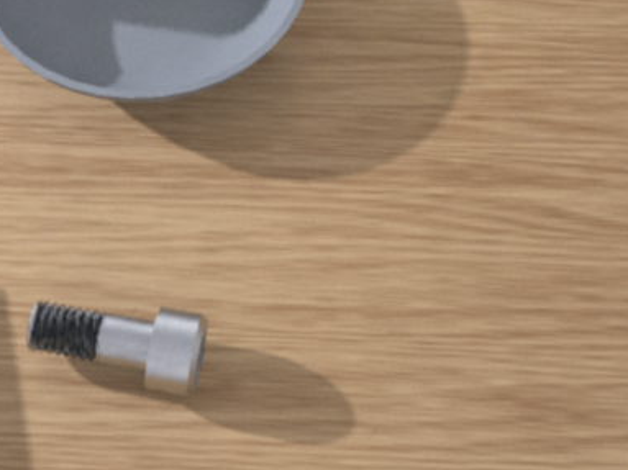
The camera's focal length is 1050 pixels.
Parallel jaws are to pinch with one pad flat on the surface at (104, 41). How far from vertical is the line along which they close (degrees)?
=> 0
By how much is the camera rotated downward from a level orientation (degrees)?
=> 62
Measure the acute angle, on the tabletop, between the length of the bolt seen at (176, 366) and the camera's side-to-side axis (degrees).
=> 8
